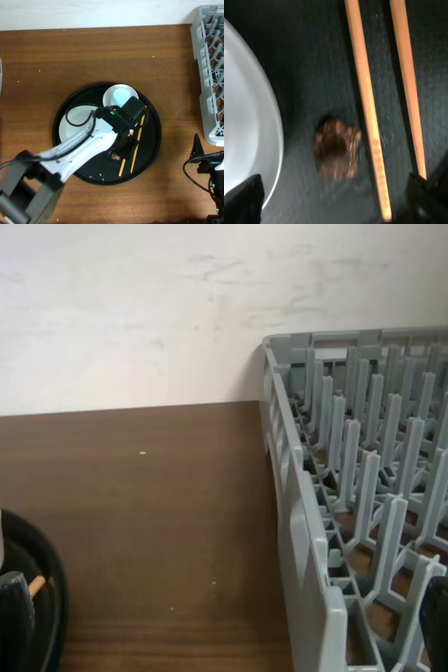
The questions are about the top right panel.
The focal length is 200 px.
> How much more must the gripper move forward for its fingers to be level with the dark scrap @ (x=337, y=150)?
Around 4.4 cm.
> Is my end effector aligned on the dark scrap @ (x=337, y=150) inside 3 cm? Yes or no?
Yes.
